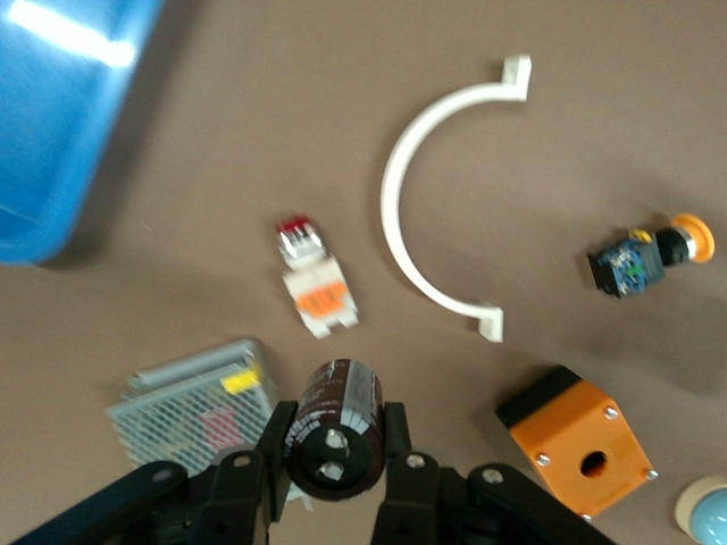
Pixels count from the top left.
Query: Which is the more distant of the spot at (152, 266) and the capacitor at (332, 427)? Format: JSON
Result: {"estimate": "spot at (152, 266)"}
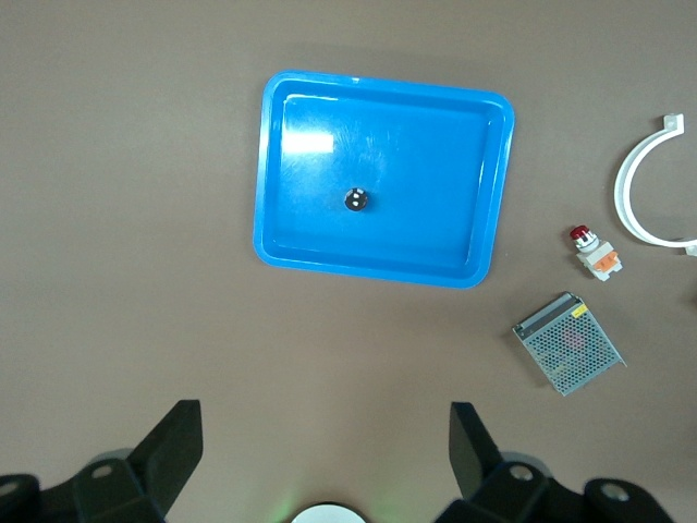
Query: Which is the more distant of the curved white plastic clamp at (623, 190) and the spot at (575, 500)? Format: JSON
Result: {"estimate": "curved white plastic clamp at (623, 190)"}
